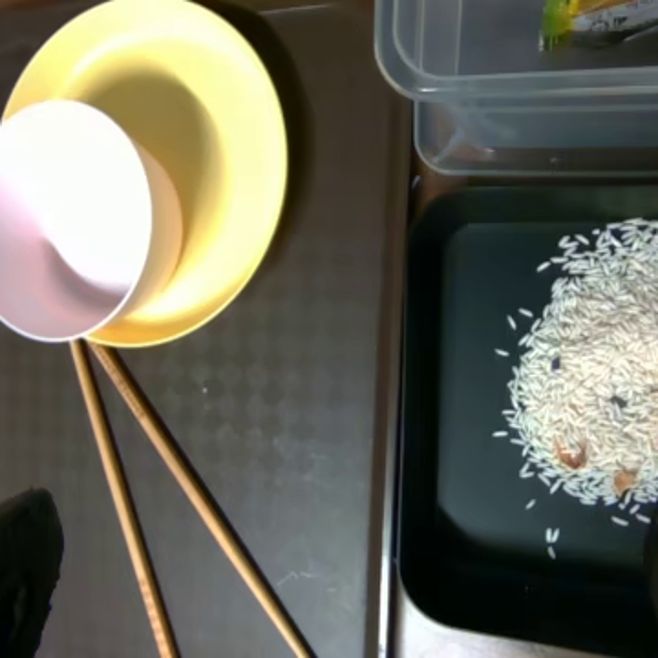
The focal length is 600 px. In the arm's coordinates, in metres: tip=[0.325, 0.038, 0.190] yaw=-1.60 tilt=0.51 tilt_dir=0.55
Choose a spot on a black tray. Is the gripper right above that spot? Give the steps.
Black tray: at (483, 578)
Going straight down, the gripper lands at: (469, 396)
Gap right in the image ~ 0.008 m
Gap up in the image ~ -0.087 m
Image right, in the arm's axes = (cos(yaw), sin(yaw)) = (cos(-1.60), sin(-1.60)) = (-0.029, -1.000)
Image up, in the arm's axes = (-sin(yaw), cos(yaw)) = (1.000, -0.029)
Move = gap right * image right + gap up * image up = 0.008 * (-0.029, -1.000) + (-0.087) * (1.000, -0.029) = (-0.087, -0.005) m
Target = tip + move = (0.325, 0.038) + (-0.087, -0.005) = (0.238, 0.033) m
Distance to move = sqrt((-0.087)**2 + (-0.005)**2) = 0.087 m
Lined up (within 0.02 m)? 0.087 >= 0.02, so no
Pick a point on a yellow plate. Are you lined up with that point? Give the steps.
Yellow plate: at (145, 57)
Going straight down, the gripper lands at: (469, 396)
Gap right in the image ~ -0.175 m
Gap up in the image ~ 0.181 m
Image right, in the arm's axes = (cos(yaw), sin(yaw)) = (cos(-1.60), sin(-1.60)) = (-0.029, -1.000)
Image up, in the arm's axes = (-sin(yaw), cos(yaw)) = (1.000, -0.029)
Move = gap right * image right + gap up * image up = -0.175 * (-0.029, -1.000) + 0.181 * (1.000, -0.029) = (0.186, 0.170) m
Target = tip + move = (0.325, 0.038) + (0.186, 0.170) = (0.511, 0.208) m
Distance to move = sqrt(0.186**2 + 0.170**2) = 0.252 m
Lined up (within 0.02 m)? 0.252 >= 0.02, so no
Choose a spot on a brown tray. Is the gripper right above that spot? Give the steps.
Brown tray: at (271, 386)
Going straight down, the gripper lands at: (469, 396)
Gap right in the image ~ -0.103 m
Gap up in the image ~ 0.001 m
Image right, in the arm's axes = (cos(yaw), sin(yaw)) = (cos(-1.60), sin(-1.60)) = (-0.029, -1.000)
Image up, in the arm's axes = (-sin(yaw), cos(yaw)) = (1.000, -0.029)
Move = gap right * image right + gap up * image up = -0.103 * (-0.029, -1.000) + 0.001 * (1.000, -0.029) = (0.004, 0.103) m
Target = tip + move = (0.325, 0.038) + (0.004, 0.103) = (0.329, 0.141) m
Distance to move = sqrt(0.004**2 + 0.103**2) = 0.103 m
Lined up (within 0.02 m)? 0.103 >= 0.02, so no
